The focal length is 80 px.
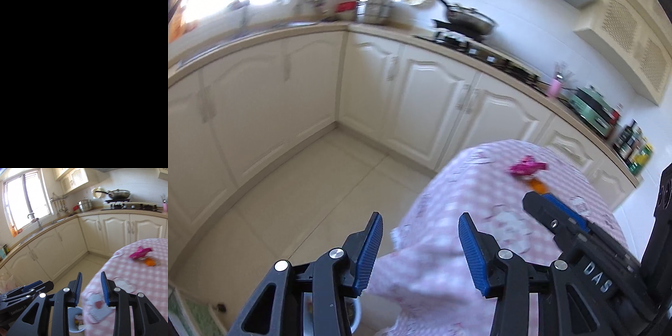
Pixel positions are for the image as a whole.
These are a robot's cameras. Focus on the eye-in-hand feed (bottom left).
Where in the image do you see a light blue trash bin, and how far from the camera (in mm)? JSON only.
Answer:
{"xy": [72, 316], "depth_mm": 584}

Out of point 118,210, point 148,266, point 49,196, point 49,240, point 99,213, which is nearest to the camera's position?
point 148,266

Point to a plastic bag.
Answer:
(6, 283)

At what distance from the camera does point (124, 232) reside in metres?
0.804

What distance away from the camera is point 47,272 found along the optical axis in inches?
40.65

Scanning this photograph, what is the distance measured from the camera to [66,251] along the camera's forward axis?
3.927 ft

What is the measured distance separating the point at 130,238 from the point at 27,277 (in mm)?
1373

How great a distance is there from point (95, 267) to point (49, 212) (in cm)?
145.9

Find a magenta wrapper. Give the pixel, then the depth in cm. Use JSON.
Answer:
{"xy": [140, 251], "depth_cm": 19.6}

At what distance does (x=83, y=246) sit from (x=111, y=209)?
801 mm

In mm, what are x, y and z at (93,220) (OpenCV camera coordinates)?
(119, -434, 1029)

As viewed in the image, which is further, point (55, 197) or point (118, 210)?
point (55, 197)

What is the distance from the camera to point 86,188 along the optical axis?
4.243ft

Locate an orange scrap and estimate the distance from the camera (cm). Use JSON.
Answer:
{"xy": [150, 262], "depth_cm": 17.8}

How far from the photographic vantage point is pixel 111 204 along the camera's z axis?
3.107ft

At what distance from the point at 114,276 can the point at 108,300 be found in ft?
0.488

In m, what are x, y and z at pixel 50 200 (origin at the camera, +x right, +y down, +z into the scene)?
(-0.694, -1.047, 1.273)

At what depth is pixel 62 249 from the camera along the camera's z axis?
1.148 metres

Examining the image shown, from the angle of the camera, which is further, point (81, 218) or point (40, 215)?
point (40, 215)

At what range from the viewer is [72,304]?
6.4 cm

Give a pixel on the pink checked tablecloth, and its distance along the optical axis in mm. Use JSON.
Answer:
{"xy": [154, 284], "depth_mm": 127}

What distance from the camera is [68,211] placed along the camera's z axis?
1.599 meters
